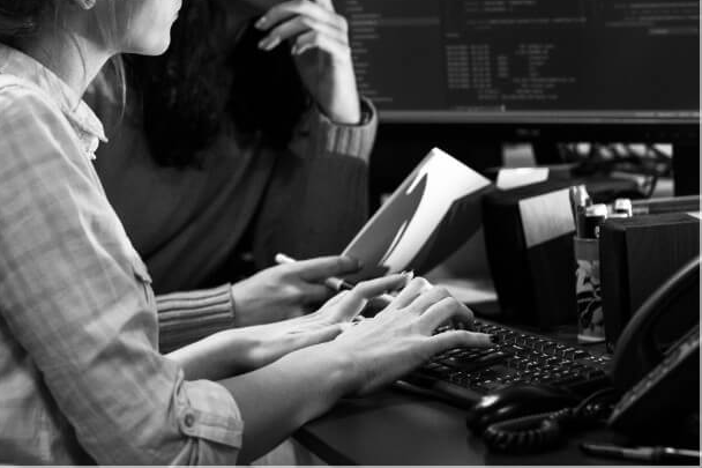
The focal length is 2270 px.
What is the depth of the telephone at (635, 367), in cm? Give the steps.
Edges: (475, 407), (699, 405)
Actual span across the view ≈ 21.2 cm
Span in the image = √((699 − 475)² + (407 − 405)²) = 224 px
Depth = focal length × actual span / span in the image = 2270 × 21.2 / 224 = 214.8 cm
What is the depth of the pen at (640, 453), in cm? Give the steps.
Edges: (582, 452), (700, 457)
Actual span across the view ≈ 11.0 cm
Span in the image = √((700 − 582)² + (457 − 452)²) = 118 px
Depth = focal length × actual span / span in the image = 2270 × 11.0 / 118 = 211.6 cm
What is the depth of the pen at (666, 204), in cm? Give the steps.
Edges: (632, 207), (700, 203)
Actual span across the view ≈ 7.5 cm
Span in the image = √((700 − 632)² + (207 − 203)²) = 68 px
Depth = focal length × actual span / span in the image = 2270 × 7.5 / 68 = 250.4 cm
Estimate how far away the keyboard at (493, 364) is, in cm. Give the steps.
Edges: (399, 385), (609, 360)
Actual span across the view ≈ 21.6 cm
Span in the image = √((609 − 399)² + (385 − 360)²) = 211 px
Depth = focal length × actual span / span in the image = 2270 × 21.6 / 211 = 232.4 cm
